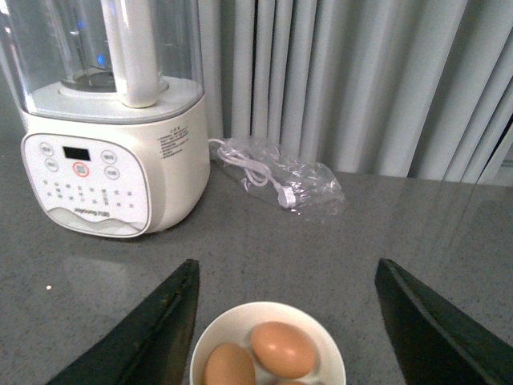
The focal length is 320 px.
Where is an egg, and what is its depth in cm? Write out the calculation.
Pixel: (282, 348)
Edges: (252, 350), (315, 350)
Apparent size = 315 - 252 = 63 px
Real size ≈ 5.3 cm
Depth = focal length × real size / apparent size = 320 × 5.3 / 63 = 26.9 cm
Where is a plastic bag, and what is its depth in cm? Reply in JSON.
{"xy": [316, 188], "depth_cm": 50.4}
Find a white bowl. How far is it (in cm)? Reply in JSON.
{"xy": [234, 325], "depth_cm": 28.2}
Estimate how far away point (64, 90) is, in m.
0.380
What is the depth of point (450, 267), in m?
0.420
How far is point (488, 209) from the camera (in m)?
0.548
